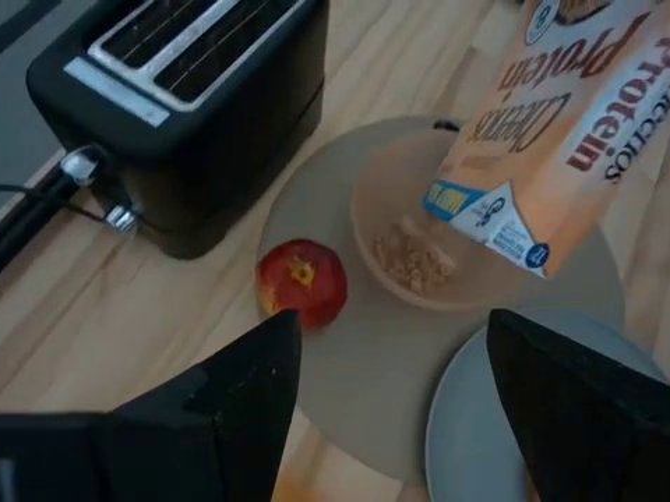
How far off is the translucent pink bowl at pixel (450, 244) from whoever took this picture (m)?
0.423 metres
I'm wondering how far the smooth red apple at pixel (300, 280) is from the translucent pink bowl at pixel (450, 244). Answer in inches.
6.3 inches
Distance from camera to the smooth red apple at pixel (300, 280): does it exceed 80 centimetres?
no
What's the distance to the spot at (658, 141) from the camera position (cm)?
54.2 centimetres
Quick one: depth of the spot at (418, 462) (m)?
0.385 metres
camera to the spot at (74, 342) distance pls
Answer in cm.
38.9 centimetres
